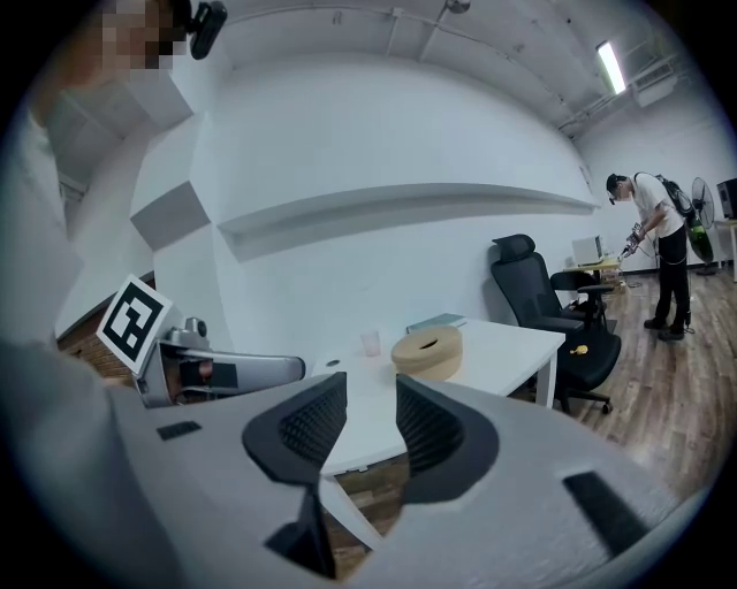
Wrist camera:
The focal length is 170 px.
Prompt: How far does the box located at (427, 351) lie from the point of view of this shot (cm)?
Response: Roughly 43.0 centimeters.

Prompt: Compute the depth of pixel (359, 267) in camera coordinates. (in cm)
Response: Close to 87.8 centimeters.

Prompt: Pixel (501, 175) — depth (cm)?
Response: 93.5 centimeters from the camera.

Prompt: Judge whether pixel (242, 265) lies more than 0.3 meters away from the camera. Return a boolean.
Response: true

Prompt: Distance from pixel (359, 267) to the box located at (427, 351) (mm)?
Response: Around 564 millimeters, point to point.

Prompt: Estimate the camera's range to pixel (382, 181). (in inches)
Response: Looks like 29.6 inches.

